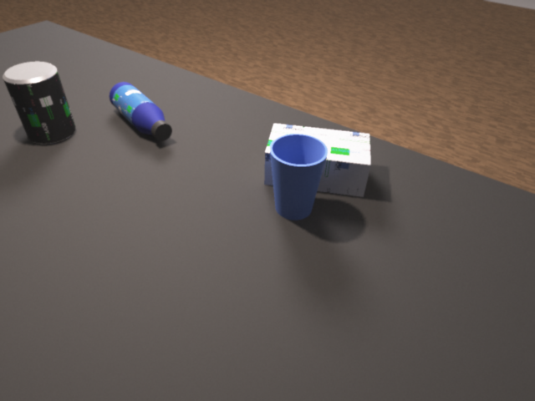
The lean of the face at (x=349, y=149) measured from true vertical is 90 deg.
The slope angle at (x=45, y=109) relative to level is 90 deg.
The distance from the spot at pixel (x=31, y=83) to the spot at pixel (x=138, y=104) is 15.1 cm.
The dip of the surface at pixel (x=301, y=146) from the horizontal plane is 83 deg.
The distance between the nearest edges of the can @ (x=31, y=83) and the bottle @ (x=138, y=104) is 7.1 cm.
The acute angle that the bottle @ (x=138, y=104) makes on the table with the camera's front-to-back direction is 40 deg.
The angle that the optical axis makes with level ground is 41 deg.
